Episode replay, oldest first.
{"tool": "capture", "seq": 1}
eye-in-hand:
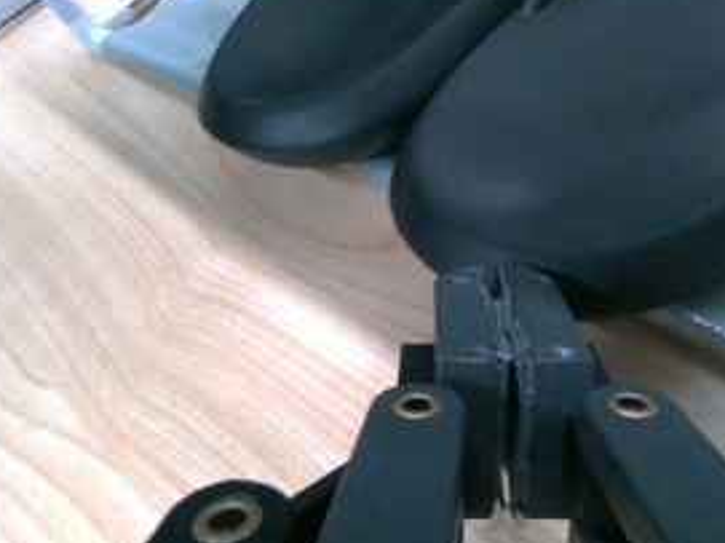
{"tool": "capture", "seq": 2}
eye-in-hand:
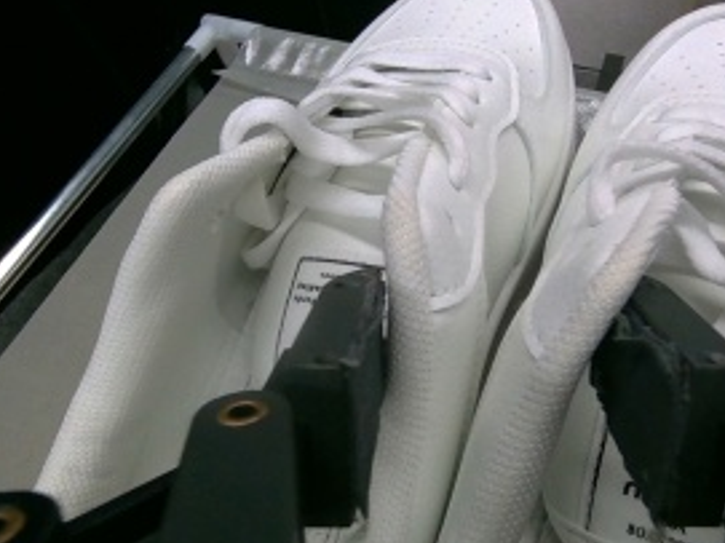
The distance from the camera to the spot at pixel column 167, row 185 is 5 inches.
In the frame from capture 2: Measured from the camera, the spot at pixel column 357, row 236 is 6 inches away.
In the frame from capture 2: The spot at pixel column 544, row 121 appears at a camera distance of 7 inches.
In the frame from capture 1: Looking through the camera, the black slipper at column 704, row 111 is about 4 inches away.
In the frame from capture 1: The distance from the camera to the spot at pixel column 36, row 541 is 6 inches.
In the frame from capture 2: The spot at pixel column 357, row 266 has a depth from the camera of 6 inches.
